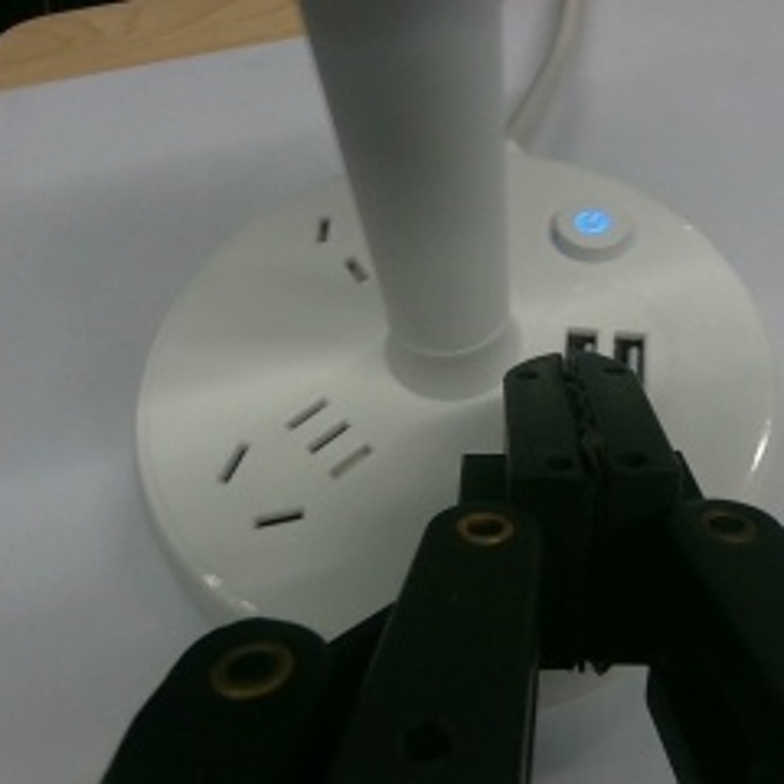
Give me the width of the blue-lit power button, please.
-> 1.6 centimeters
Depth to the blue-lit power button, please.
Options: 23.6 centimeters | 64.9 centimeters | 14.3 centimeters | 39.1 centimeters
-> 14.3 centimeters
